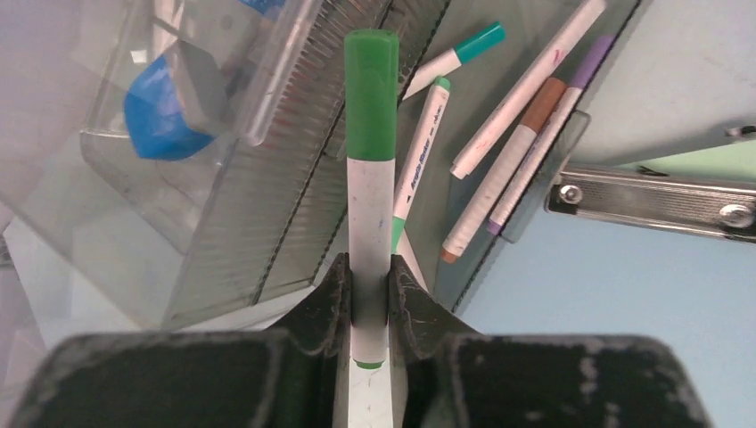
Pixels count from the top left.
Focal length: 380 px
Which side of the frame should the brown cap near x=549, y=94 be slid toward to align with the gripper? left
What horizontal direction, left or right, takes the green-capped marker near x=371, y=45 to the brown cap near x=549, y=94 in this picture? right
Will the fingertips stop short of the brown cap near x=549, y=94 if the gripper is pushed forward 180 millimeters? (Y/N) N
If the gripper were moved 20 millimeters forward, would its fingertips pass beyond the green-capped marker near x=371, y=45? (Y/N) Y
